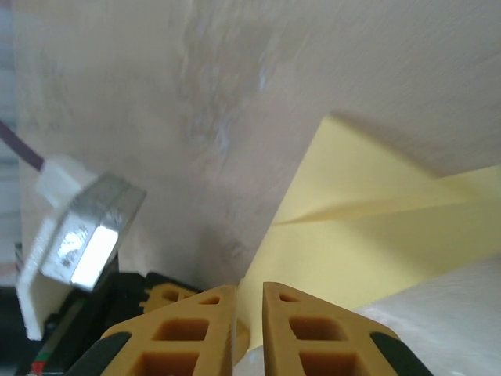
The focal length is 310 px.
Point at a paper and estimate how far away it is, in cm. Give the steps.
Pixel: (368, 226)
Edges: (322, 123), (388, 294)
Apparent span = sqrt((388 - 322)**2 + (294 - 123)**2) = 183 px
Physical span ~ 7.9 cm
Depth = focal length * physical span / apparent span = 310 * 7.9 / 183 = 13.4 cm
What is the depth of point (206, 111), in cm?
19.5
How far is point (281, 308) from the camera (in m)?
0.074
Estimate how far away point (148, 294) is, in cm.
17.3
